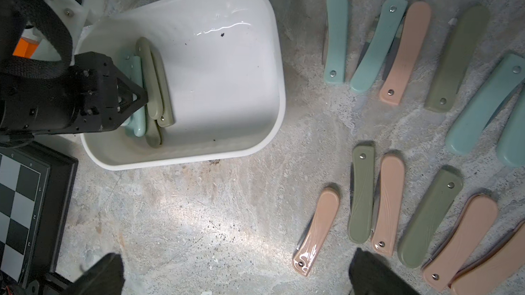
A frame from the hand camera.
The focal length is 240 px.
How far ahead of the fingertips is the teal knife at (493,94), measured along the gripper's pointing direction? [millimetres] 154
For alignment with the teal knife at (493,94), what lateral step should the arm take? [millimetres] Count right as positive. +246
on the wrist cam picture how far up or down is the teal knife at (493,94) from where the fingers aim
[millimetres] Positive means down. -15
